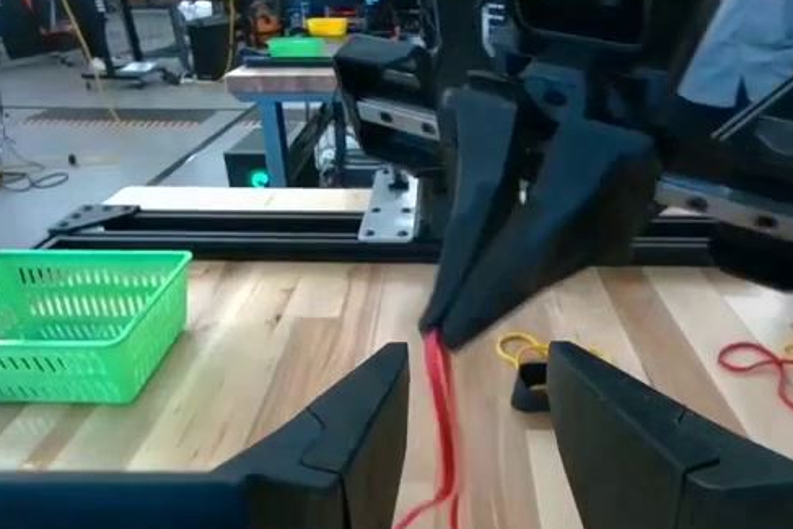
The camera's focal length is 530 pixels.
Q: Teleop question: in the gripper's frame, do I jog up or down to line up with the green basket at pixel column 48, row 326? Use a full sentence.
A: For pointing at the green basket at pixel column 48, row 326, the required vertical shift in the gripper's own frame is down.
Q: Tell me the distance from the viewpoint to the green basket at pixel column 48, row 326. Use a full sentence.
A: The camera depth at the green basket at pixel column 48, row 326 is 39.9 centimeters.
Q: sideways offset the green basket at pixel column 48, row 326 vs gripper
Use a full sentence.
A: Compared with the fingertips, the green basket at pixel column 48, row 326 sits off to the side by 30.8 centimeters left.
